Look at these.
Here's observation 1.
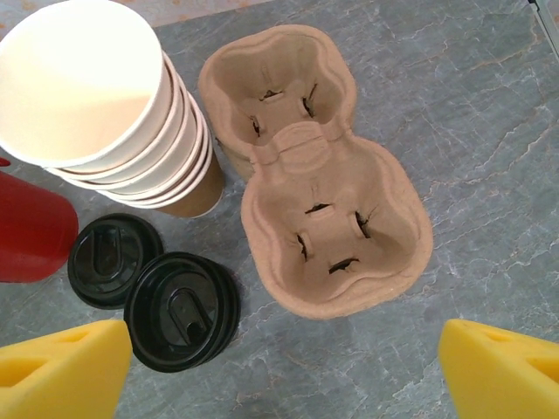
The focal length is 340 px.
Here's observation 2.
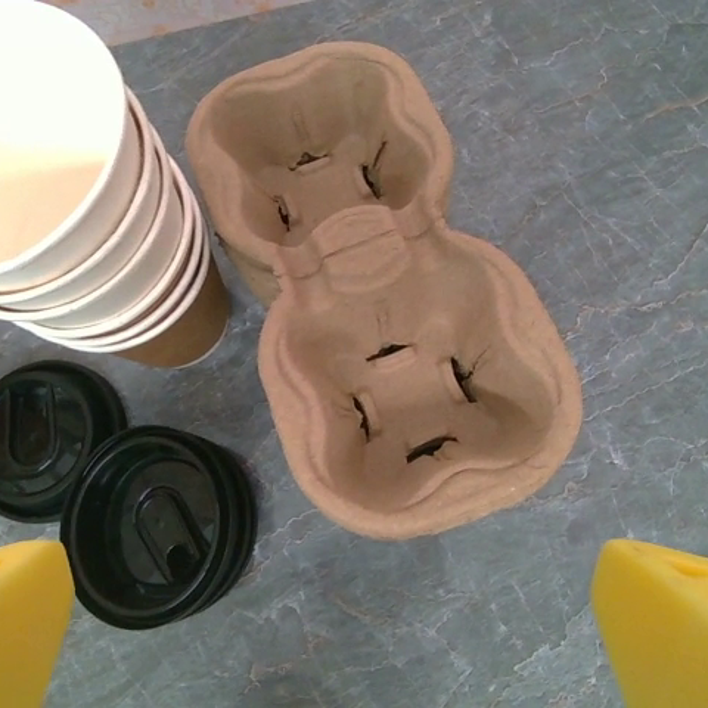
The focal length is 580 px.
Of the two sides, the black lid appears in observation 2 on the left.
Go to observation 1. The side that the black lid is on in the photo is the left.
